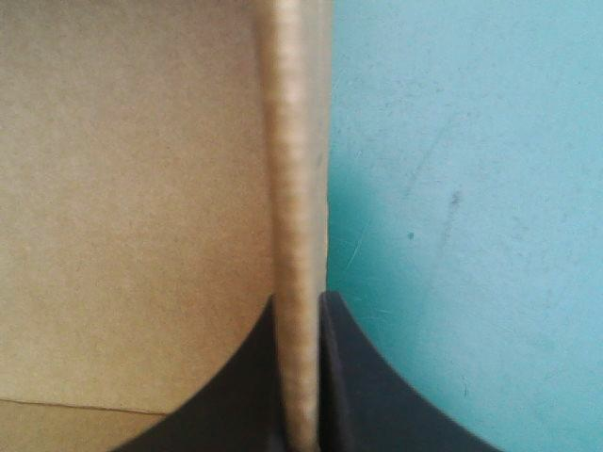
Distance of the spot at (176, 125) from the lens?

0.146 m.

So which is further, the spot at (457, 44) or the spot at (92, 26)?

The spot at (457, 44).

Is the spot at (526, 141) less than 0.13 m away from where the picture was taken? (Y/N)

N.

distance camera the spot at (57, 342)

0.177 m.

